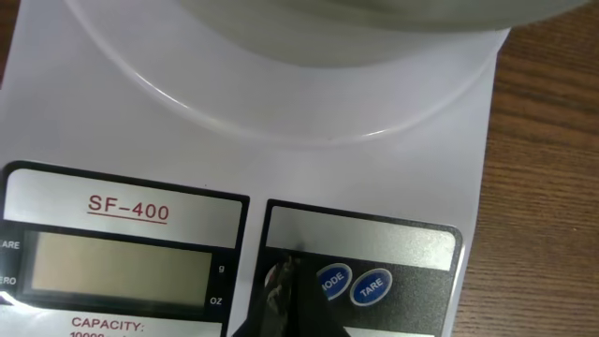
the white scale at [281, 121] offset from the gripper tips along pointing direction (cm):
2.1
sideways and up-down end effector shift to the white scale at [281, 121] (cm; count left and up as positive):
(+0.5, +4.4)
